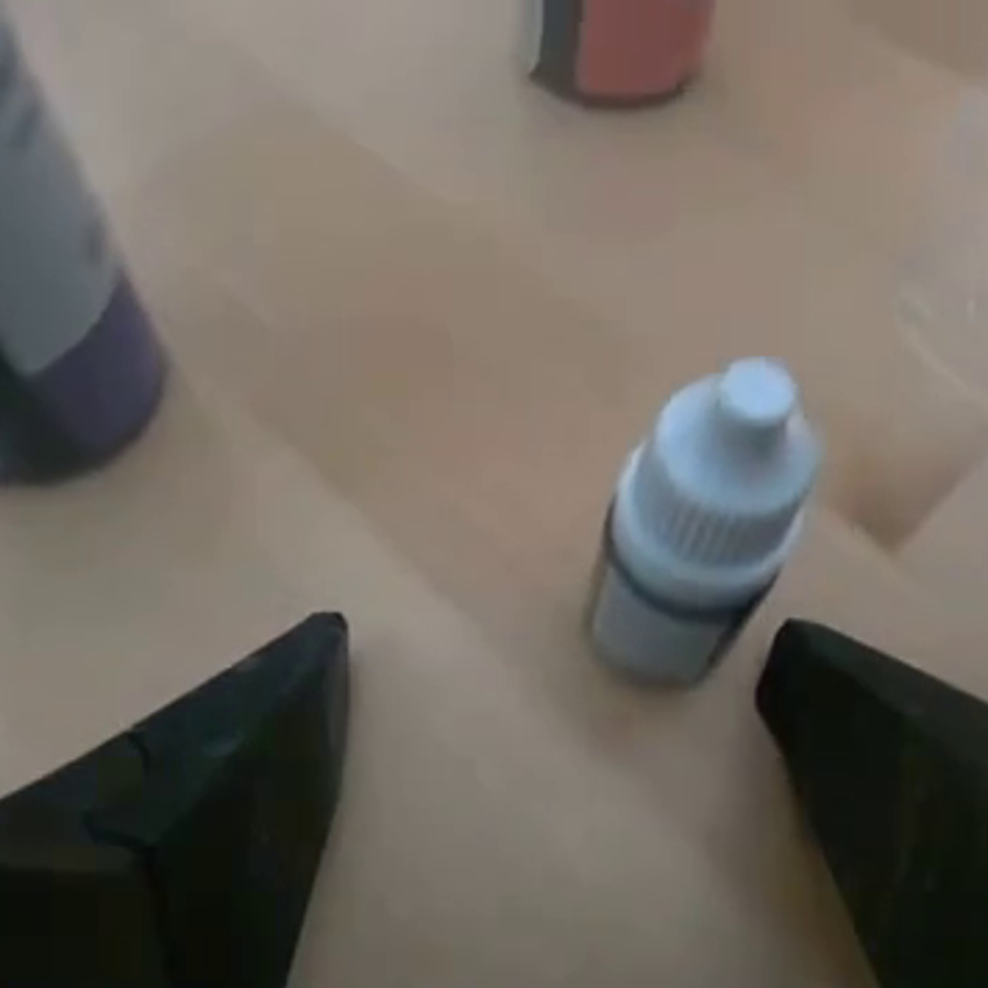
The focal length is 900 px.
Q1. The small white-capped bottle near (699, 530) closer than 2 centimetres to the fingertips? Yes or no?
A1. no

